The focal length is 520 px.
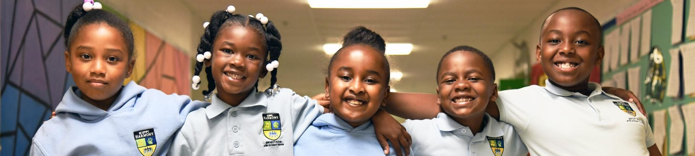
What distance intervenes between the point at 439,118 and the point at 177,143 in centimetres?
86

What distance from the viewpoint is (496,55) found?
9391mm

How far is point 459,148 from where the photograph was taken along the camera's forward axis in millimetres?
1726

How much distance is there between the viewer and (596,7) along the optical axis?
540 cm

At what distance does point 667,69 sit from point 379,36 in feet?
9.80

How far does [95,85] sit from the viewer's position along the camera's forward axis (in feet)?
5.12

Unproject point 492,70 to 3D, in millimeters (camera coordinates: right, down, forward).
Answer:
(489, -25, 1766)

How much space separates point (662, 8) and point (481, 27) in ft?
12.0

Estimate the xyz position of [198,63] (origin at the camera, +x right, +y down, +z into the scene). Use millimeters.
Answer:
(-505, -48, 1766)

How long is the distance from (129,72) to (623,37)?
14.2 ft

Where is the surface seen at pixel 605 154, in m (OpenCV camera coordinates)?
(0.86, 0.25, 1.74)

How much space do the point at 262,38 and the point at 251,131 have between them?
0.31 metres

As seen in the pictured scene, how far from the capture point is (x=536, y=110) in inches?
71.5

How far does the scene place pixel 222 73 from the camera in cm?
164

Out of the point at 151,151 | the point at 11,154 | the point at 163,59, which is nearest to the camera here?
the point at 151,151

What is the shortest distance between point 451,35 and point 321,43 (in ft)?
6.86

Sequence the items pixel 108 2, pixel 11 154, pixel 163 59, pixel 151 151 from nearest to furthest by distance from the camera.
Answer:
pixel 151 151 → pixel 11 154 → pixel 108 2 → pixel 163 59

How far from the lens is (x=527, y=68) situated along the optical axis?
7570mm

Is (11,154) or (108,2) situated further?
(108,2)

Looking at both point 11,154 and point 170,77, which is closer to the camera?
point 11,154

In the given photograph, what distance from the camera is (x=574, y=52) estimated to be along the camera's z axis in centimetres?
177

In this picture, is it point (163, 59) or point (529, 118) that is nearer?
point (529, 118)

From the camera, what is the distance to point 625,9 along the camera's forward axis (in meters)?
4.65
